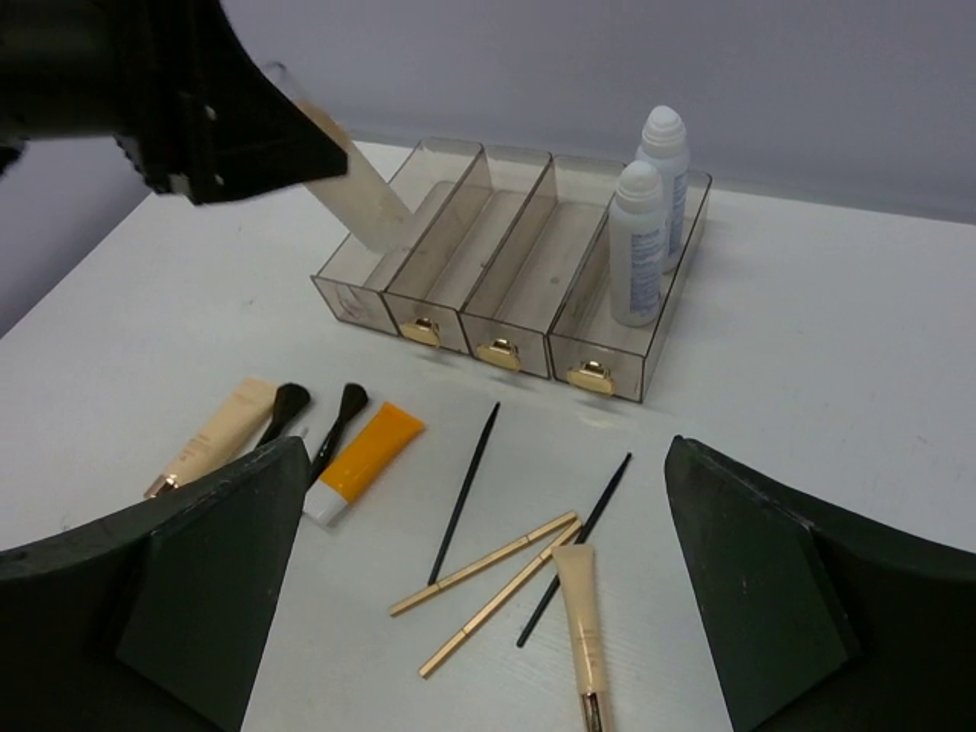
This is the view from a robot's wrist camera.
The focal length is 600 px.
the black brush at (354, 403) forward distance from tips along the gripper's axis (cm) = 24.1
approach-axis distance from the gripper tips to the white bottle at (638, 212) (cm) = 28.9
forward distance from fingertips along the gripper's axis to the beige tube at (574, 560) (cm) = 9.1
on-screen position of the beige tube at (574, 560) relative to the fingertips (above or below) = below
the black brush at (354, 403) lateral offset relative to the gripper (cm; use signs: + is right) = -11.5
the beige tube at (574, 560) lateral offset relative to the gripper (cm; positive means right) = +6.4
